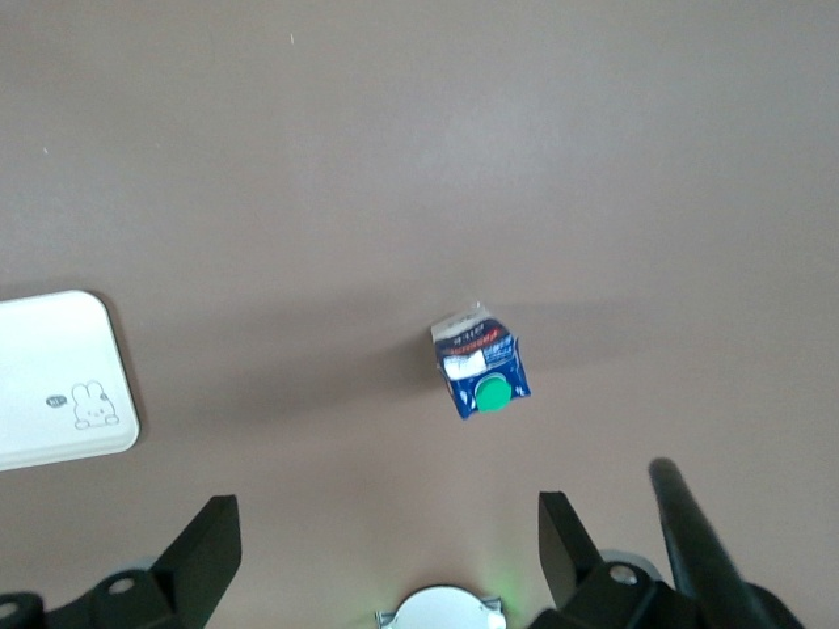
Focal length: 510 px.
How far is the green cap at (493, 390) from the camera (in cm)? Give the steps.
Actual size ≈ 3.5 cm
Opposite edges: (493, 374), (493, 412)
Size in pixels = 412 − 374 = 38 px
Depth = focal length × actual size ÷ size in pixels = 510 × 3.5 ÷ 38 = 47.0 cm
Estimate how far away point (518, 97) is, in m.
0.60
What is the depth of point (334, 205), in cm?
62.1
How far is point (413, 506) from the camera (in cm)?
70.7
